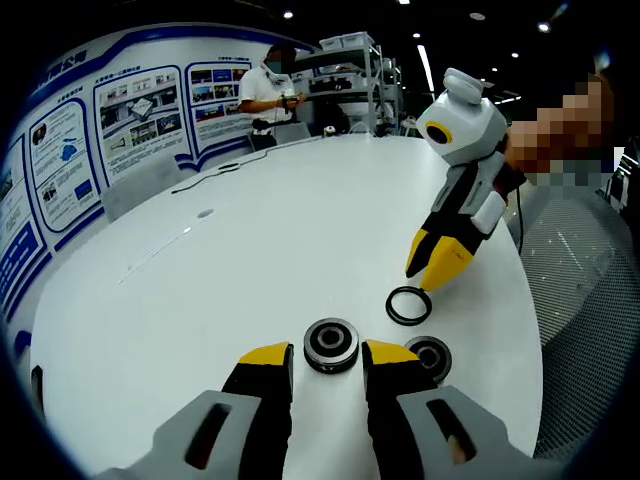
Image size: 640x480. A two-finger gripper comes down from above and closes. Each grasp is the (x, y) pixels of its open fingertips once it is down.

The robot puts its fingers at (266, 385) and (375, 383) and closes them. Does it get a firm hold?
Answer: No

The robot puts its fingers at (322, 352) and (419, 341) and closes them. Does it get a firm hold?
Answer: No

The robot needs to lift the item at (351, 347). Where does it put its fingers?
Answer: [[292, 351], [370, 343]]

